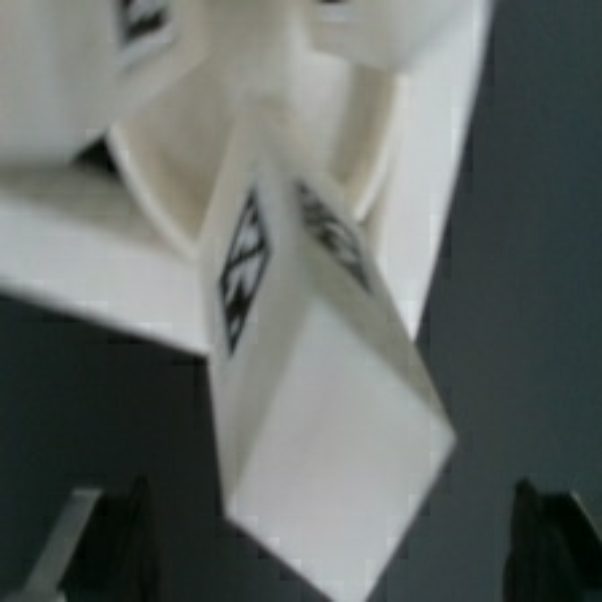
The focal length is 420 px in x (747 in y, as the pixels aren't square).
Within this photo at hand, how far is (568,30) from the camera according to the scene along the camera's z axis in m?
0.167

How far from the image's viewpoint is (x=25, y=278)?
0.150 metres

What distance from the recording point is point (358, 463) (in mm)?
84

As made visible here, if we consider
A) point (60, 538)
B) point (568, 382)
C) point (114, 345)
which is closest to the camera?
point (60, 538)

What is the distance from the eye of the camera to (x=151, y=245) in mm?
151

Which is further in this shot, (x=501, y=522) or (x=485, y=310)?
(x=501, y=522)

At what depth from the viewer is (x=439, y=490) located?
0.224 m

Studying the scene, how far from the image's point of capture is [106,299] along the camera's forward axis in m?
0.152

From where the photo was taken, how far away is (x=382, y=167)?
0.481ft

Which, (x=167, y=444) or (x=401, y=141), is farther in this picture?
(x=167, y=444)

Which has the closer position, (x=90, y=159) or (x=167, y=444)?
(x=90, y=159)

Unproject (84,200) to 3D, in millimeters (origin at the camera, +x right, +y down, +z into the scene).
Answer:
(-78, -19, 151)

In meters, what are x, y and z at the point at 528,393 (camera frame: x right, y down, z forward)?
(0.110, 0.027, 0.211)

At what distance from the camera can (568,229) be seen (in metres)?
0.190

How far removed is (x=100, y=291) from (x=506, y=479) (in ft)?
0.660

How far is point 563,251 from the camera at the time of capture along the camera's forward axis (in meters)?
0.192

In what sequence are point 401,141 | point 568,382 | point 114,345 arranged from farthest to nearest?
1. point 568,382
2. point 114,345
3. point 401,141

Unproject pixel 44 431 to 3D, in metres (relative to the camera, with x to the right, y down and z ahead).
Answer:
(-0.120, 0.035, 0.196)

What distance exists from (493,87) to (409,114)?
4.8 cm

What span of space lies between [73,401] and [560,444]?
24.0 centimetres

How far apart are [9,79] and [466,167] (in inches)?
6.22

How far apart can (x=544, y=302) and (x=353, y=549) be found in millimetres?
152

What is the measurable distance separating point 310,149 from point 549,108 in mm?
101
